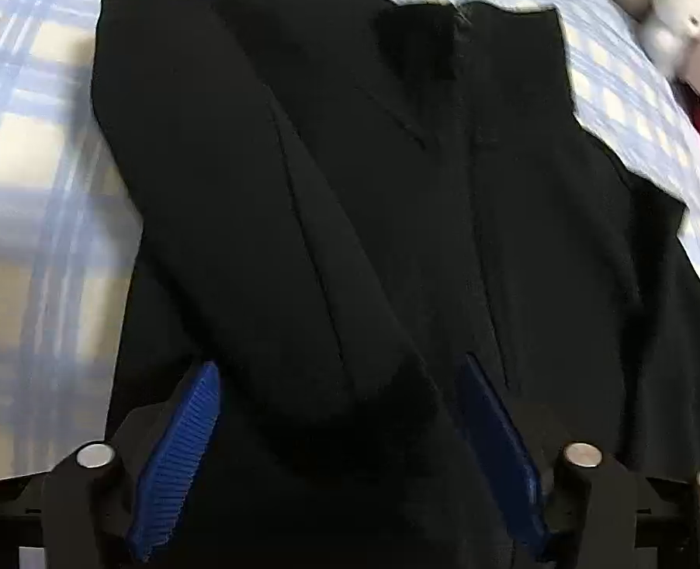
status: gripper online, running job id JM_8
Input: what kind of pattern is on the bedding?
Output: it has a plaid pattern of crossing stripes and squares.
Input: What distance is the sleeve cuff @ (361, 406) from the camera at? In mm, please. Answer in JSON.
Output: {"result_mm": 130}
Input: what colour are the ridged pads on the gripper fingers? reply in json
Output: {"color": "blue"}
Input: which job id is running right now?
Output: job id JM_8
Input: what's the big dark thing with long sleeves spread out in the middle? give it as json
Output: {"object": "jacket"}
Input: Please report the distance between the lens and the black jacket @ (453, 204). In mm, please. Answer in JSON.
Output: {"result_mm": 178}
